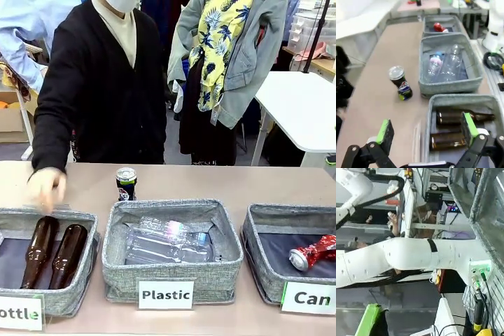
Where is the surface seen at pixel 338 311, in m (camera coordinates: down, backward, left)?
(0.824, -3.820, 1.137)

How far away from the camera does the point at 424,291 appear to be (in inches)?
177.39

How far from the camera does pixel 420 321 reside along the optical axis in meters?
4.107

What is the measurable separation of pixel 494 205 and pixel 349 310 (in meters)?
3.570

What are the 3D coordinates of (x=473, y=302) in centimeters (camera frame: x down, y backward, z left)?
(21.3, -117.0, -21.8)

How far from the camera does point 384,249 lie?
39.38 inches

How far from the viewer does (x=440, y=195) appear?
2588 millimetres

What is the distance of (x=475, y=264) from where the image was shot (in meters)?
1.050

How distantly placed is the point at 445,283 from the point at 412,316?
1878 millimetres

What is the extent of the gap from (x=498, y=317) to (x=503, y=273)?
22.19 inches

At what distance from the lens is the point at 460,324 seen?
1.254m

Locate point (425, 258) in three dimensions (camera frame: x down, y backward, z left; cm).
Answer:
(2.2, -101.1, -1.9)

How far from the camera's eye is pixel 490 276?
1.052m

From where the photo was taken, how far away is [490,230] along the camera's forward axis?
2.027 ft

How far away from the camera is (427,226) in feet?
9.300
